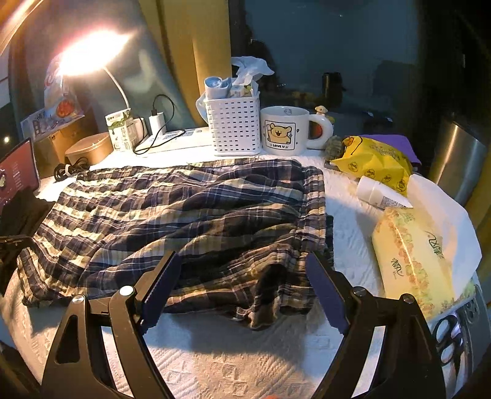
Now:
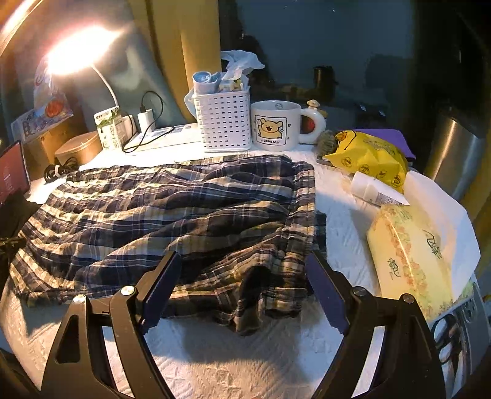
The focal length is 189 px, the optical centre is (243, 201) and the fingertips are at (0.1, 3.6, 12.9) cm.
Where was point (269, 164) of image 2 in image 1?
[280, 168]
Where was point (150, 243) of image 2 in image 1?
[166, 244]
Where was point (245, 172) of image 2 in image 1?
[258, 174]
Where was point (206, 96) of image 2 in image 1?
[218, 100]
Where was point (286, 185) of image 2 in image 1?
[297, 188]
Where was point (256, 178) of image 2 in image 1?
[268, 180]
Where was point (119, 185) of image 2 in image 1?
[132, 184]
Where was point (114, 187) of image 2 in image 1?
[126, 186]
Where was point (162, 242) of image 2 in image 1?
[178, 243]
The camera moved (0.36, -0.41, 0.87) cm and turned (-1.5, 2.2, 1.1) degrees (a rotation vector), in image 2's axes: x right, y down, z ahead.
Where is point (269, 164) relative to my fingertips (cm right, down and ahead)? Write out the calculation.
In image 1: (280, 168)
Lens distortion: small
Corrected for the turn = (280, 168) rotated by (1.5, -2.2, -1.1) degrees = (272, 162)
Disparity in x = 272 - 269 = 3 px, too small to triangulate
Depth: about 20.3 cm
Right of the camera = (x - centre x) * depth / focal length = (269 - 243) * 20.3 / 189 = 2.8 cm
Down from the camera = (y - centre y) * depth / focal length = (164 - 201) * 20.3 / 189 = -4.0 cm
From the fingertips = (right, down, depth) - fingertips = (2.8, -4.0, 20.3) - (0.1, 3.6, 12.9) = (2.7, -7.6, 7.4) cm
Between the fingers? no
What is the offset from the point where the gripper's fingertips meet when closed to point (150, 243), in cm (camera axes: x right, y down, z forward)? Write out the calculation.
In image 1: (166, 244)
Lens distortion: too large to triangulate
Depth: about 13.5 cm
Right of the camera: about -7.4 cm
Down from the camera: about 3.4 cm
From the fingertips = (right, down, depth) - fingertips = (-7.4, 3.4, 13.5) - (0.1, 3.6, 12.9) = (-7.5, -0.2, 0.6) cm
Between the fingers? no
